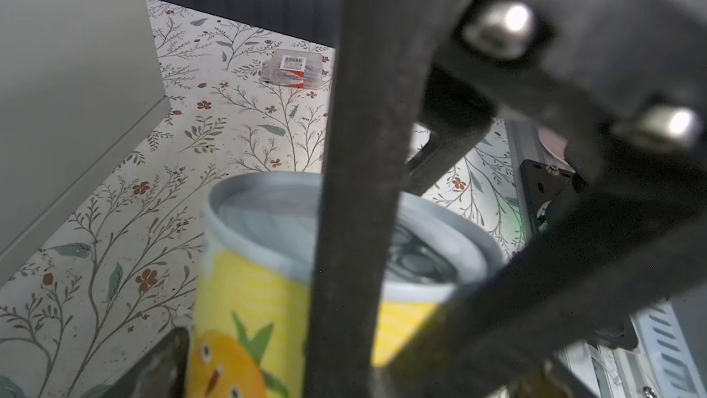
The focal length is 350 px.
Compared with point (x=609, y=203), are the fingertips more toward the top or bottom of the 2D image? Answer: Bottom
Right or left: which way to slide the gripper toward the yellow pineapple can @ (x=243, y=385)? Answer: Left
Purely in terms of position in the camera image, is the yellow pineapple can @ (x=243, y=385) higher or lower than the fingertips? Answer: Lower
